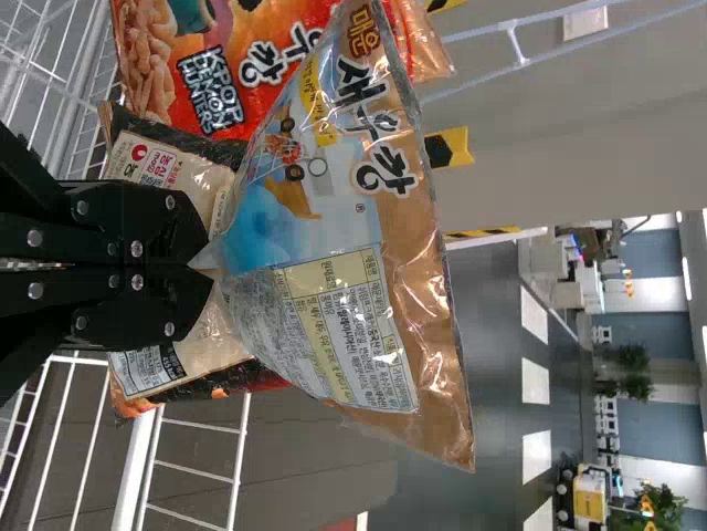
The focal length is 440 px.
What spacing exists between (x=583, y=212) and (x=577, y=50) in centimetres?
66.8

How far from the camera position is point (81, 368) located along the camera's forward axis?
0.434 m

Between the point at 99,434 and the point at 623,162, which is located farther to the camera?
the point at 623,162

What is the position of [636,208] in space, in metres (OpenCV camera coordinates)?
(1.065, -0.209, 1.652)

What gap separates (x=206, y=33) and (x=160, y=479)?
47.9 cm

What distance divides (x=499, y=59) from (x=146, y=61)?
4.757 feet

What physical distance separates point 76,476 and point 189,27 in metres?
0.422

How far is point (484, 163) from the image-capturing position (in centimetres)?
151.8

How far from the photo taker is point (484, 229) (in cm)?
208.1

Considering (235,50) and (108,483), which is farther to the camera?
(108,483)

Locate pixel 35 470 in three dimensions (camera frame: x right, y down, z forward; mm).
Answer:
(-295, 190, 394)

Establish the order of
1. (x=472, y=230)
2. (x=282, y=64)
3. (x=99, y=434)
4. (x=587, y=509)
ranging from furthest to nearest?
(x=587, y=509) > (x=472, y=230) > (x=99, y=434) > (x=282, y=64)

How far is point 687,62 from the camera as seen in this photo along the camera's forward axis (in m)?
1.133

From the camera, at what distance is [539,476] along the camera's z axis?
5214 mm

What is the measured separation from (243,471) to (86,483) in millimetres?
222

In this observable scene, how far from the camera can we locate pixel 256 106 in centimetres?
27.7

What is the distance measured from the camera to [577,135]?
1.306 m

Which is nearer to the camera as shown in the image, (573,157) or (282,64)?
(282,64)

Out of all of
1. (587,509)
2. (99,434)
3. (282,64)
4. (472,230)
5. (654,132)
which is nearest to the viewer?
(282,64)

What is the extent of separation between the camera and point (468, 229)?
210.5cm

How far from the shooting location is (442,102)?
1.544 meters

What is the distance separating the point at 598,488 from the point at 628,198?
595.5cm

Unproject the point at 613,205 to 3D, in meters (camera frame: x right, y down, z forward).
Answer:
(0.978, -0.222, 1.657)
